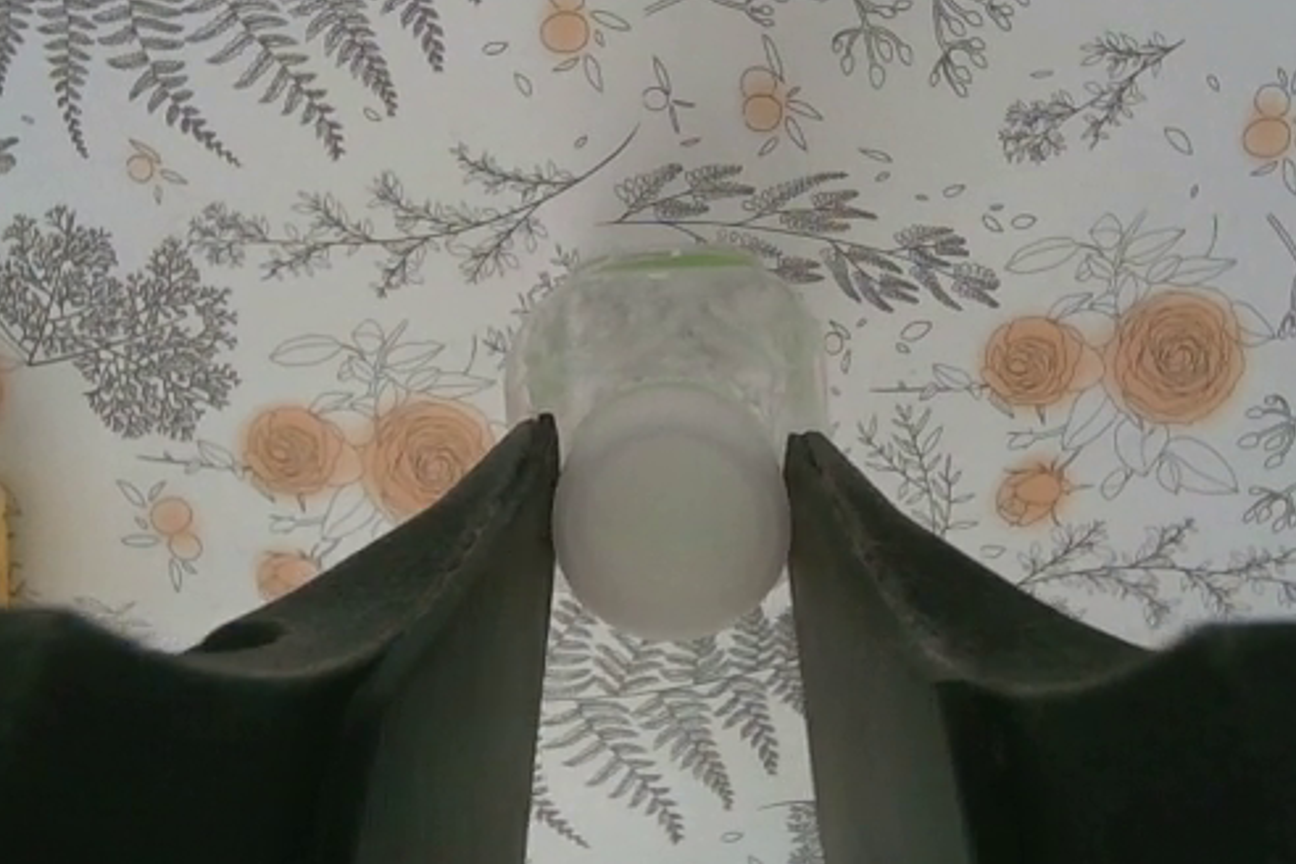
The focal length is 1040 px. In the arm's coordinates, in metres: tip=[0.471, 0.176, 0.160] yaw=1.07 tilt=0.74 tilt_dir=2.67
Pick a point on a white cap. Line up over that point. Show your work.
White cap: at (670, 517)
Where the gripper would land: (672, 447)
Offset right in the image ~ 0.000 m
Offset up in the image ~ -0.007 m
Image right, in the arm's axes = (cos(yaw), sin(yaw)) = (cos(1.07), sin(1.07)) = (0.480, 0.877)
Image up, in the arm's axes = (-sin(yaw), cos(yaw)) = (-0.877, 0.480)
Move = offset right * image right + offset up * image up = 0.000 * (0.480, 0.877) + (-0.007) * (-0.877, 0.480) = (0.006, -0.003) m
Goal = tip + move = (0.471, 0.176) + (0.006, -0.003) = (0.477, 0.173) m
Length of the move = sqrt(0.006**2 + (-0.003)**2) = 0.007 m
Already lined up (within 0.02 m)? 0.007 < 0.02, so yes
